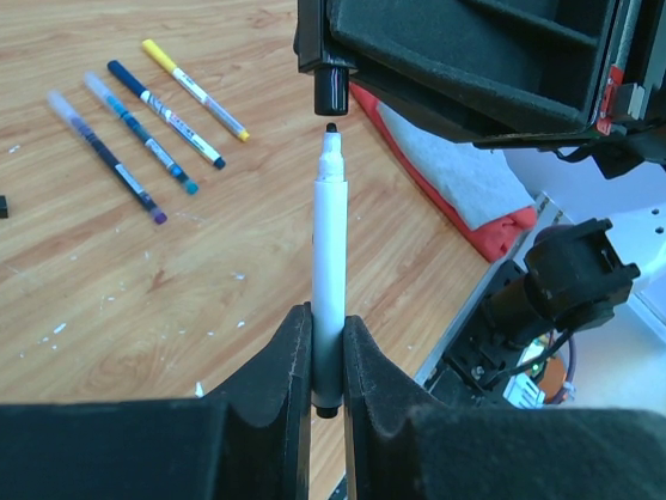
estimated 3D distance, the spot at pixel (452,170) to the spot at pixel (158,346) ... 39.7 cm
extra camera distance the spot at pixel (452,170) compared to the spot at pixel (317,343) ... 44.2 cm
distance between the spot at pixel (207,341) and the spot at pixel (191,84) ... 27.0 cm
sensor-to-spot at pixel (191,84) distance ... 47.1 cm
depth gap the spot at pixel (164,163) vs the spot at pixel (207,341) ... 5.9 cm
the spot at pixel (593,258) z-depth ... 39.9 cm
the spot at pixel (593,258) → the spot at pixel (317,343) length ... 35.5 cm
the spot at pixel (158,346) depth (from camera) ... 32.7 cm
